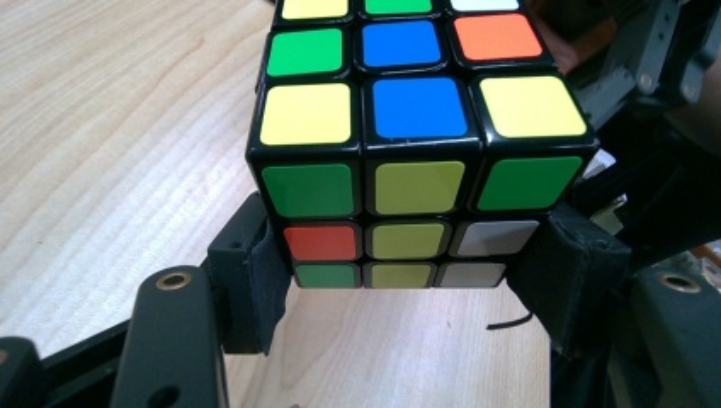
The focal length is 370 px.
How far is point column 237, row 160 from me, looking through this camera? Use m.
That's 0.185 m.
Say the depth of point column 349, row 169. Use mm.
63 mm, roughly.
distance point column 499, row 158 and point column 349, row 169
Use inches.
That's roughly 1.0 in.
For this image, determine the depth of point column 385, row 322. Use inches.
Estimated at 6.8 in.
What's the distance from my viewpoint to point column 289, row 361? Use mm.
Point column 289, row 361 sits about 148 mm away.
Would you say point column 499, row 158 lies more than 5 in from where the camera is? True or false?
False.
